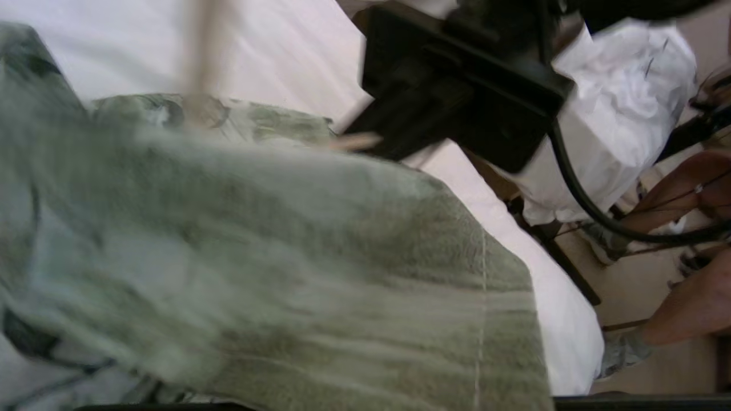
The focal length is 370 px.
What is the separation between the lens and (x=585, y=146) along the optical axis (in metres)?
0.774

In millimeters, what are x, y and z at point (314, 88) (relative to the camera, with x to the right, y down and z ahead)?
(-57, -137, 409)

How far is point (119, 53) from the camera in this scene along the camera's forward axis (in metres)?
0.330

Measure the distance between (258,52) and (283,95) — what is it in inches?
2.28

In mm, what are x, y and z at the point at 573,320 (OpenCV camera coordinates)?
(256, 133, 455)

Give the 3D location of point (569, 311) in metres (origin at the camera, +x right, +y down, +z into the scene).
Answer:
(0.251, 0.122, 0.454)

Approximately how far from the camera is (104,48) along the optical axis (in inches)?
12.83

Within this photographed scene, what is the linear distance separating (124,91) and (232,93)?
9.0 cm

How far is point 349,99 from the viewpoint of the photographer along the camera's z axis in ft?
1.399

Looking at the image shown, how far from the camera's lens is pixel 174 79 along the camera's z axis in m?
0.341

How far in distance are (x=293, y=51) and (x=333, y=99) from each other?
72 millimetres

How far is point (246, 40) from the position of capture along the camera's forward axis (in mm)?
395

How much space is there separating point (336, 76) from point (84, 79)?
0.242 m

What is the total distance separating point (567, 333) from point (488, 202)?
182 mm

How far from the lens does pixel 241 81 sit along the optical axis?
37.2cm

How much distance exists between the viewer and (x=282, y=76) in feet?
1.300

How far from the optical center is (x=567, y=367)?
1.405 ft

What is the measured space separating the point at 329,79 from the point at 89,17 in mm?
229
